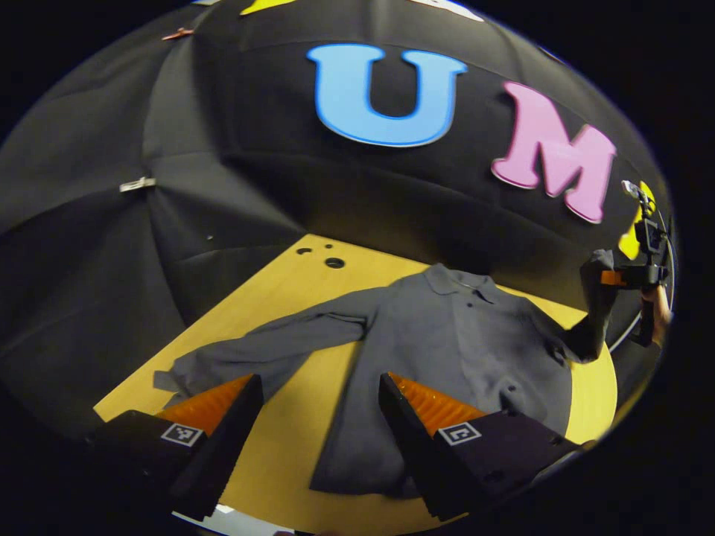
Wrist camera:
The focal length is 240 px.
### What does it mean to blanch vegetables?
Boil briefly, then chill in ice water

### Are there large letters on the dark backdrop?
Yes, there are.

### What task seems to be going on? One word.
Folding

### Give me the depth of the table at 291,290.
50.1 cm

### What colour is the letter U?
Light blue

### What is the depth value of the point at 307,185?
59.4 cm

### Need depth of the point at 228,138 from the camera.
51.7 cm

